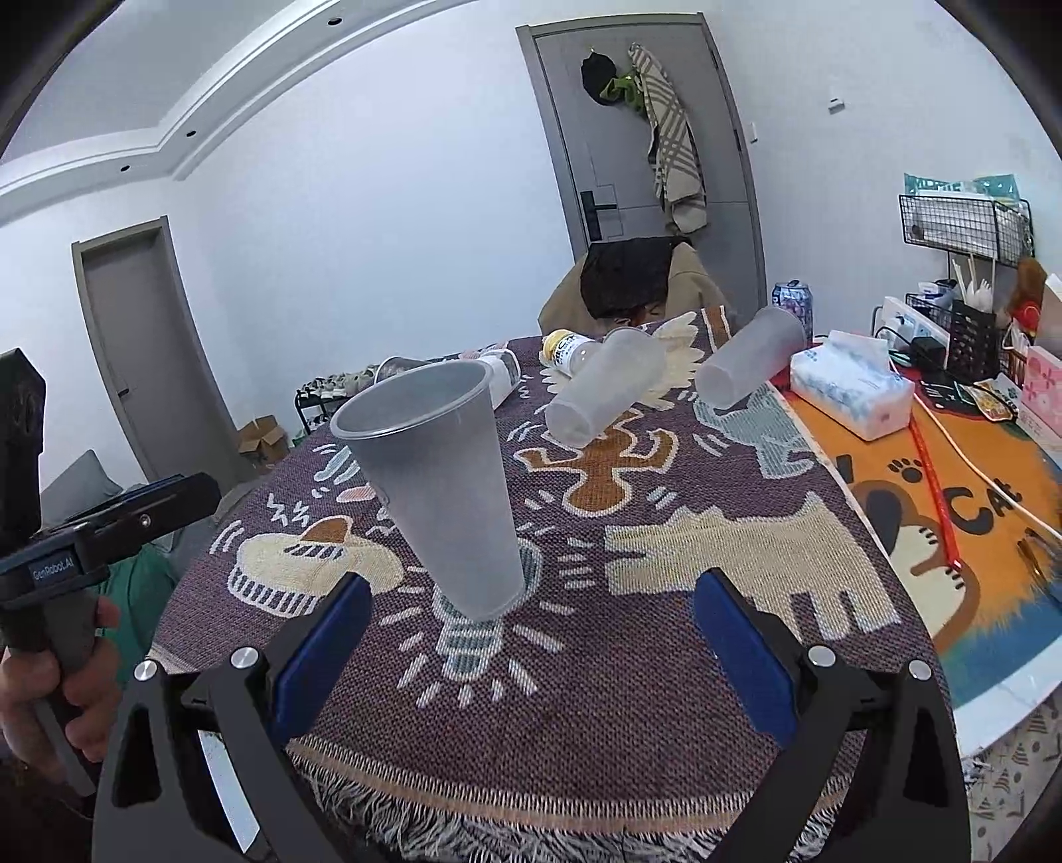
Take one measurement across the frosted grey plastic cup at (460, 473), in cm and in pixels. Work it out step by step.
Real span ≈ 13.7 cm
Edge pixels: (394, 376), (521, 562)
Span in pixels = √((521 - 394)² + (562 - 376)²) = 225 px
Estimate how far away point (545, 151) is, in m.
1.442
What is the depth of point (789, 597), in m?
0.202
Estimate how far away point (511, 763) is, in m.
0.162
